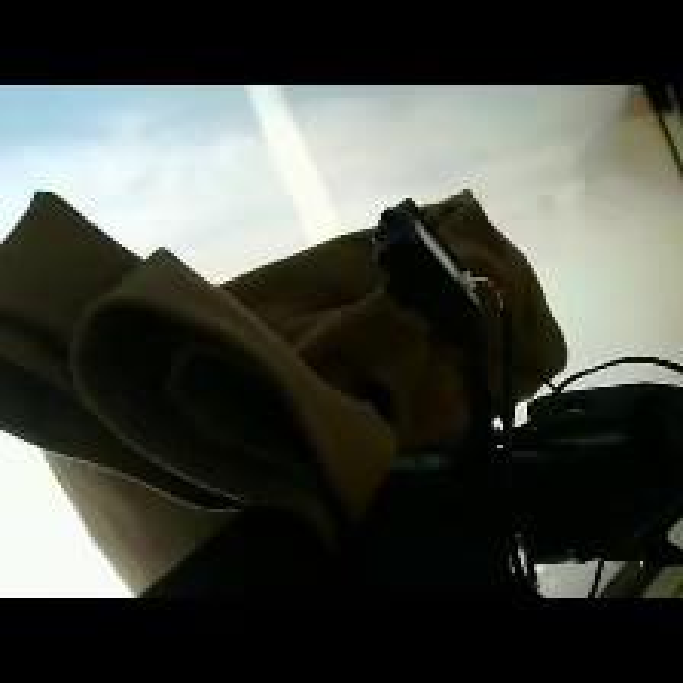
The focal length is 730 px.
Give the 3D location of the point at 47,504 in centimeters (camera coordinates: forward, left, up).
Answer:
(37.9, 14.0, -7.9)

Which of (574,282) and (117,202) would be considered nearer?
(117,202)

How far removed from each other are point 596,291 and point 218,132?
422mm

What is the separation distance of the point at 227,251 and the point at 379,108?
218 mm

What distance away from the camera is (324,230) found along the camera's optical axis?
1.777 ft

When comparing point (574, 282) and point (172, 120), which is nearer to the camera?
point (172, 120)

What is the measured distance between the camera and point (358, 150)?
585 millimetres

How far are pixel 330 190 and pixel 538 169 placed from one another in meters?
0.273

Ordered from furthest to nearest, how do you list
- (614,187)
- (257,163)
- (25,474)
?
(614,187), (257,163), (25,474)

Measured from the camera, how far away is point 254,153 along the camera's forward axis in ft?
1.703

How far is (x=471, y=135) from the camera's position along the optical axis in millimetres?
675

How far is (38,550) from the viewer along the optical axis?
0.374 m

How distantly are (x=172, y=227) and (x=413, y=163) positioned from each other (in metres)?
0.245

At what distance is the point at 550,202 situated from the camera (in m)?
0.721

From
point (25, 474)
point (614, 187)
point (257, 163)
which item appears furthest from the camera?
point (614, 187)

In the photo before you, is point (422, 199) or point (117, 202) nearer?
point (117, 202)

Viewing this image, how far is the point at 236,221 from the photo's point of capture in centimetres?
49.6

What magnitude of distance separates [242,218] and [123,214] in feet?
0.282

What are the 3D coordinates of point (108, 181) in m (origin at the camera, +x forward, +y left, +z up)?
(0.445, 0.128, 0.105)

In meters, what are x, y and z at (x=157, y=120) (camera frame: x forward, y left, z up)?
(0.477, 0.105, 0.152)

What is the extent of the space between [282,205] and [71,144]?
0.151 meters

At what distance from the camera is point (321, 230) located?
541mm

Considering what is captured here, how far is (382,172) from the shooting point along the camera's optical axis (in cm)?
59.4
